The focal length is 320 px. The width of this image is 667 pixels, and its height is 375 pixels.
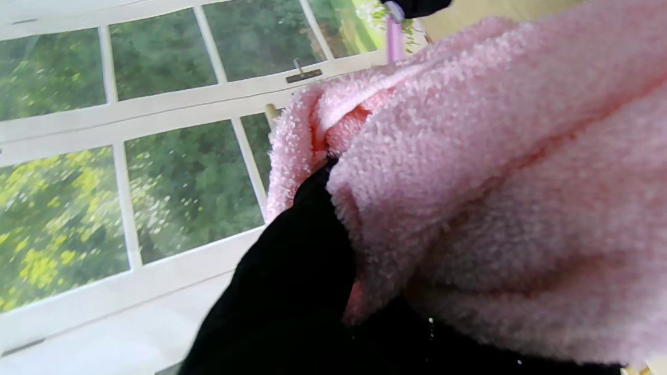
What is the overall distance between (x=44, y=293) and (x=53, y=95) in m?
0.34

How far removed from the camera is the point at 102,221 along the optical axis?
1.623 ft

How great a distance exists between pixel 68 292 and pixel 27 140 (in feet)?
0.88

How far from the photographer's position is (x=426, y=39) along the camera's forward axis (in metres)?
0.58

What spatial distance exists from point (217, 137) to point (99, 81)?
24.3cm

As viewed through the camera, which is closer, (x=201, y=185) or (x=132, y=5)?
(x=201, y=185)

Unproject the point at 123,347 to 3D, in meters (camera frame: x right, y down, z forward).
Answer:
(-0.278, 0.212, 0.431)

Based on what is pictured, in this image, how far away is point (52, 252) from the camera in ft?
1.53

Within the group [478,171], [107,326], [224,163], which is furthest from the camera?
[224,163]

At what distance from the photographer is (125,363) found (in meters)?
0.42

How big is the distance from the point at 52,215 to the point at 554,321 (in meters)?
0.63

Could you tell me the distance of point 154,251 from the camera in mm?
486

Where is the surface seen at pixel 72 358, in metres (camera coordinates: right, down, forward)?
(-0.334, 0.220, 0.417)

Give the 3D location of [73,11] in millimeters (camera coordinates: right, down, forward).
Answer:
(-515, -347, 665)

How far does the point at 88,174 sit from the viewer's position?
0.52m

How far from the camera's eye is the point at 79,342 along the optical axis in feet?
1.40

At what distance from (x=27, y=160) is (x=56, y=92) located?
0.14 metres

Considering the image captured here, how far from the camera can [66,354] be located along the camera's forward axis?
0.42 meters

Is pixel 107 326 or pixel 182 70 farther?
pixel 182 70

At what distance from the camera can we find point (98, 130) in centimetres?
55.9

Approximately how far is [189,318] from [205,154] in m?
0.27

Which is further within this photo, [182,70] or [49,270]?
[182,70]

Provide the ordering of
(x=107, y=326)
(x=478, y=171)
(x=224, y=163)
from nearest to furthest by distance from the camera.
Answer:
(x=478, y=171), (x=107, y=326), (x=224, y=163)
